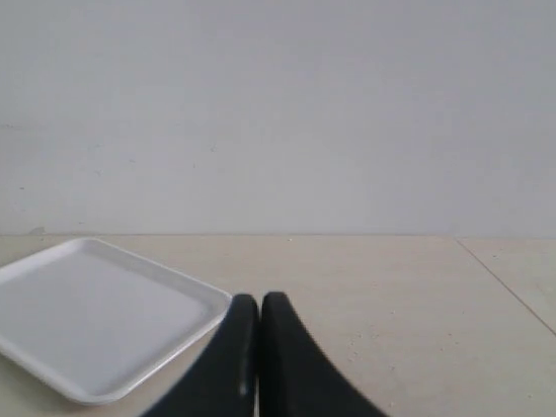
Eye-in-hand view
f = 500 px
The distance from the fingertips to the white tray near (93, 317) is 43.3cm.
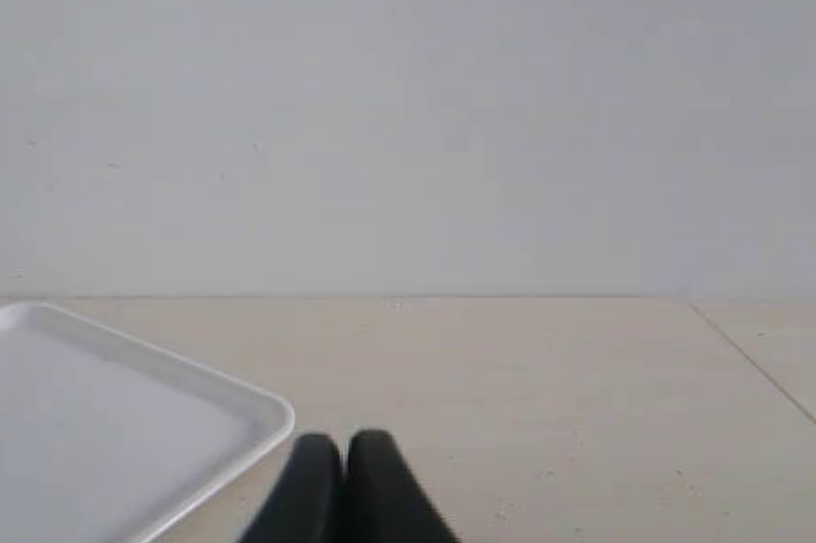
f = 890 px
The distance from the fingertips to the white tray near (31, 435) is 43.8cm.
